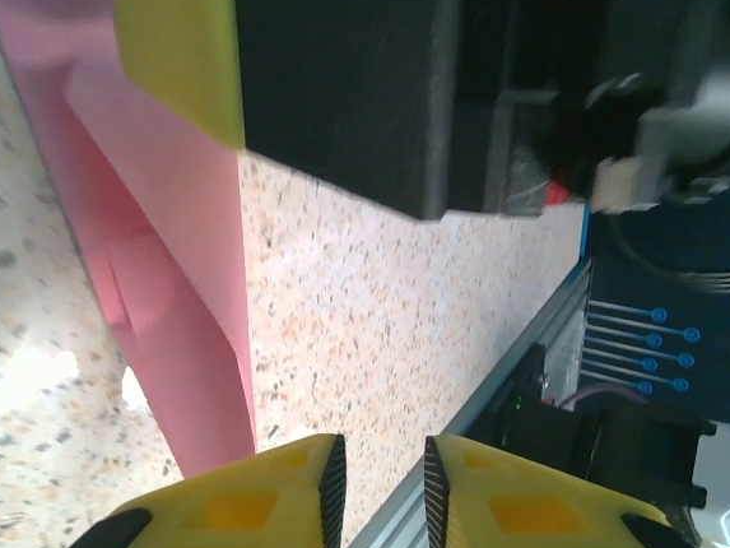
Query: farther from camera: the point at (478, 79) or the point at (33, 320)?
Result: The point at (33, 320).
Query: Give the 3D distance separating the point at (8, 77) and the point at (380, 57).
Result: 3.2 inches.
Query: I want to know how far the point at (334, 100) is from the camera.
Result: 3.0 inches.
Query: What's the distance to the point at (128, 207) from the camera position?
Result: 5.0 inches.
Query: Please tell me the depth of the point at (380, 57) as seen from the camera.
Result: 2.9 inches.
Query: For the log: distance between the point at (286, 144) and the point at (334, 100)?
Result: 0.4 inches.
Query: Say the depth of the point at (8, 77).
Result: 4.0 inches.
